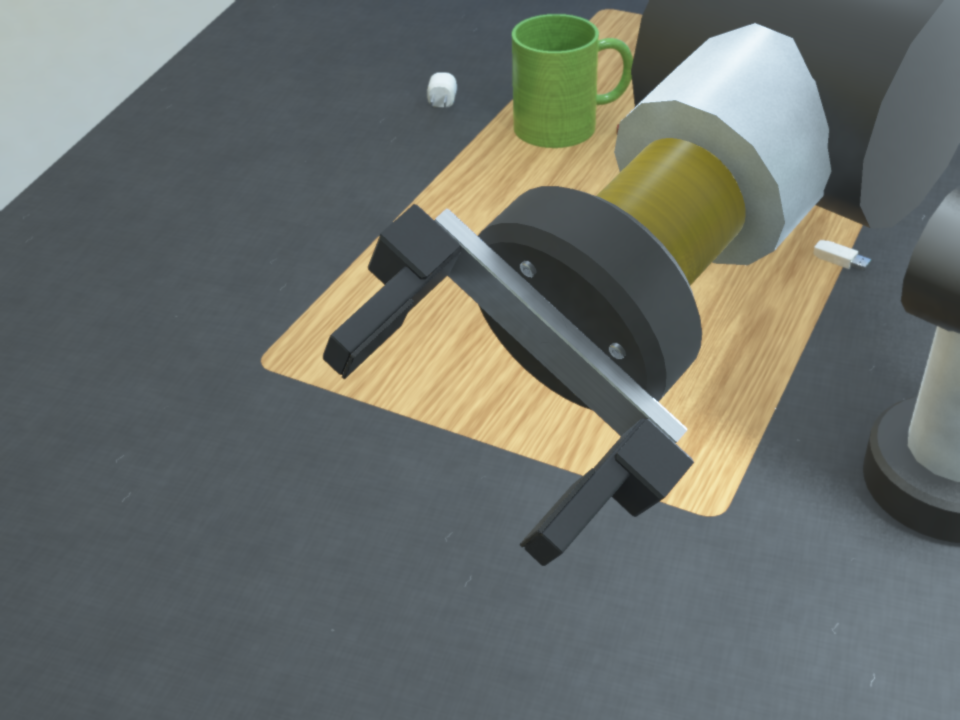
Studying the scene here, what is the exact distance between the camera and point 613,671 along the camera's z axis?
27.80 inches

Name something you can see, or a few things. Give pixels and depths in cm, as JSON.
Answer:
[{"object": "plug", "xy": [840, 255], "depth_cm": 99.0}]

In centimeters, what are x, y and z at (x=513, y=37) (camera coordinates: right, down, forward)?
(3.1, -29.4, 111.3)

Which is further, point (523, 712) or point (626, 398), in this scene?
point (523, 712)

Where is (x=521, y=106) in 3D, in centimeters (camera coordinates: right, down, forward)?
(3.9, -23.7, 114.0)

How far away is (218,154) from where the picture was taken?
3.808 feet

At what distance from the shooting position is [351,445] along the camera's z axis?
855mm

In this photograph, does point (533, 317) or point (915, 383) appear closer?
point (533, 317)

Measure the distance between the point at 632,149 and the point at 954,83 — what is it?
108 millimetres

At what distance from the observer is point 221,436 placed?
866 millimetres

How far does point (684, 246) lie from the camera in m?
0.36

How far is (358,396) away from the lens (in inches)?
35.16

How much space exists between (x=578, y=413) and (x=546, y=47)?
0.45 meters

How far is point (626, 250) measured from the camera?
331mm

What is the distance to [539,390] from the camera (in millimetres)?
892

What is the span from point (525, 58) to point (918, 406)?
50.9 cm

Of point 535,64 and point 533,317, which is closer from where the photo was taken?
point 533,317

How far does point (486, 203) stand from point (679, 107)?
71.6 cm
